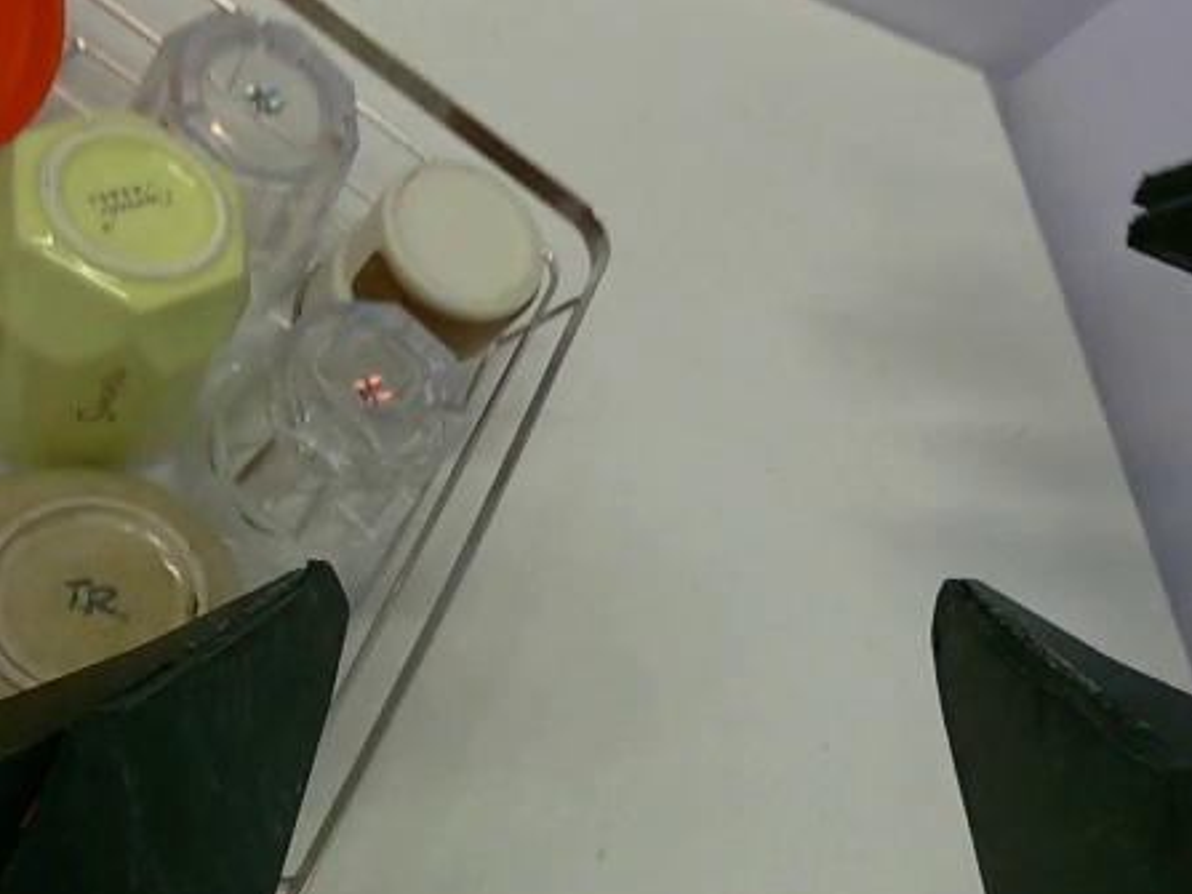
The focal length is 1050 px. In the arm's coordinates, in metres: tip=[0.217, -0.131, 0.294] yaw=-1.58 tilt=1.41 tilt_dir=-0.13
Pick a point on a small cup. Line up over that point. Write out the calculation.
Small cup: at (446, 254)
Going straight down, the gripper lands at: (162, 838)
Error right in the picture ≈ 0.027 m
Error up in the picture ≈ 0.189 m
Picture right, in the arm's axes = (cos(yaw), sin(yaw)) = (cos(-1.58), sin(-1.58)) = (-0.009, -1.000)
Picture up, in the arm's axes = (-sin(yaw), cos(yaw)) = (1.000, -0.009)
Move = error right × picture right + error up × picture up = 0.027 × (-0.009, -1.000) + 0.189 × (1.000, -0.009) = (0.189, -0.029) m
Goal = tip + move = (0.217, -0.131) + (0.189, -0.029) = (0.406, -0.160) m
Length of the move = √(0.189² + (-0.029)²) = 0.191 m
Lined up to begin with (within 0.02 m)? 0.191 ≥ 0.02, so no
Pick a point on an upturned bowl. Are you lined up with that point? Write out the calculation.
Upturned bowl: at (49, 599)
Going straight down, the gripper lands at: (162, 838)
Error right in the picture ≈ -0.059 m
Error up in the picture ≈ 0.045 m
Picture right, in the arm's axes = (cos(yaw), sin(yaw)) = (cos(-1.58), sin(-1.58)) = (-0.009, -1.000)
Picture up, in the arm's axes = (-sin(yaw), cos(yaw)) = (1.000, -0.009)
Move = error right × picture right + error up × picture up = -0.059 × (-0.009, -1.000) + 0.045 × (1.000, -0.009) = (0.046, 0.059) m
Goal = tip + move = (0.217, -0.131) + (0.046, 0.059) = (0.263, -0.072) m
Length of the move = √(0.046² + 0.059²) = 0.075 m
Lined up (within 0.02 m)? 0.075 ≥ 0.02, so no
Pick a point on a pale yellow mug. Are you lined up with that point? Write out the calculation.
Pale yellow mug: at (97, 236)
Going straight down, the gripper lands at: (162, 838)
Error right in the picture ≈ -0.077 m
Error up in the picture ≈ 0.128 m
Picture right, in the arm's axes = (cos(yaw), sin(yaw)) = (cos(-1.58), sin(-1.58)) = (-0.009, -1.000)
Picture up, in the arm's axes = (-sin(yaw), cos(yaw)) = (1.000, -0.009)
Move = error right × picture right + error up × picture up = -0.077 × (-0.009, -1.000) + 0.128 × (1.000, -0.009) = (0.129, 0.076) m
Goal = tip + move = (0.217, -0.131) + (0.129, 0.076) = (0.346, -0.055) m
Length of the move = √(0.129² + 0.076²) = 0.150 m
Lined up (within 0.02 m)? 0.150 ≥ 0.02, so no
